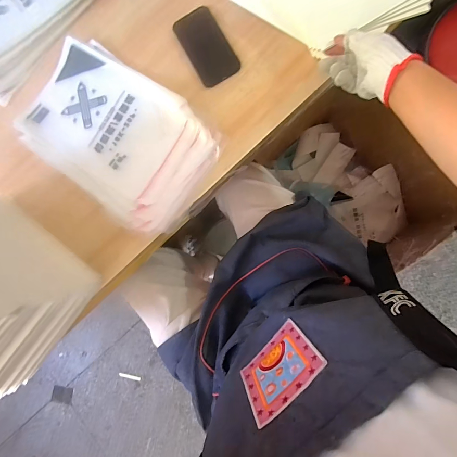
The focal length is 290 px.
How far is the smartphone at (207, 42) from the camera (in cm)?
53.3
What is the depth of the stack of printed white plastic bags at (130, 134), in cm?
54.0
